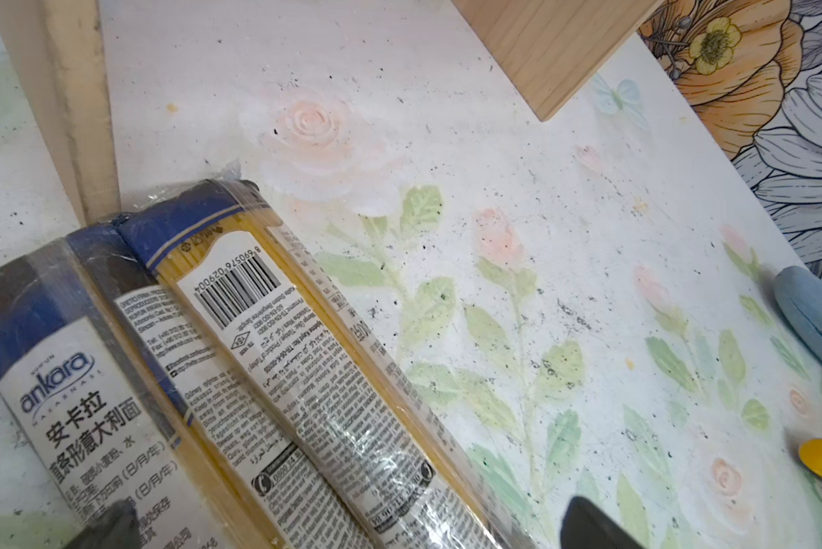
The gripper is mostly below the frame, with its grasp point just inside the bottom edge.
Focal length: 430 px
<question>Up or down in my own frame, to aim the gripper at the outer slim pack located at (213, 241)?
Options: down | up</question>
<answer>up</answer>
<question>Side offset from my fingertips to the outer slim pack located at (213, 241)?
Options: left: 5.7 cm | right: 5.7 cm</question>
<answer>left: 5.7 cm</answer>
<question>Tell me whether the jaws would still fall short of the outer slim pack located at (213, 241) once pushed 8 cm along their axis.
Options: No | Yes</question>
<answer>Yes</answer>
